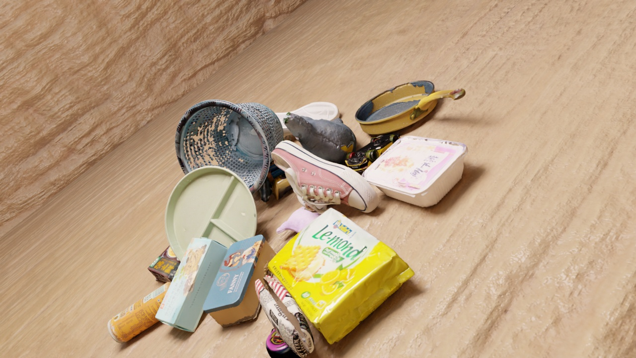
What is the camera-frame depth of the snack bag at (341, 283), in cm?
72.8
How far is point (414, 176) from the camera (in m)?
0.80
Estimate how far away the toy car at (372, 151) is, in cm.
98.2
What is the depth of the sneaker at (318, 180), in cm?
87.5
